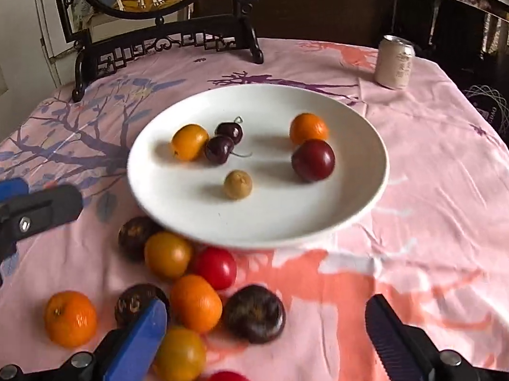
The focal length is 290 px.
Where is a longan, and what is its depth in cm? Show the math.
Location: (237, 184)
Endpoints: (226, 196), (248, 174)
Size in the image = sqrt((248 - 226)**2 + (196 - 174)**2) = 31 px
Actual size ~ 2.7 cm
Distance = focal length * actual size / size in the image = 290 * 2.7 / 31 = 25.3 cm
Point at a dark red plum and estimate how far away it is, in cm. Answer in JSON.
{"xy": [313, 160], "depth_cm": 25.4}
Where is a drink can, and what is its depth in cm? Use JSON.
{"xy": [395, 61], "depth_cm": 40.6}
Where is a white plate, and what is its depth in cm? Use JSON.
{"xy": [185, 206], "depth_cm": 25.6}
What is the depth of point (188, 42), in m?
0.513
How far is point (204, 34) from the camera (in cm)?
50.5
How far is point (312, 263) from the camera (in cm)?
22.5
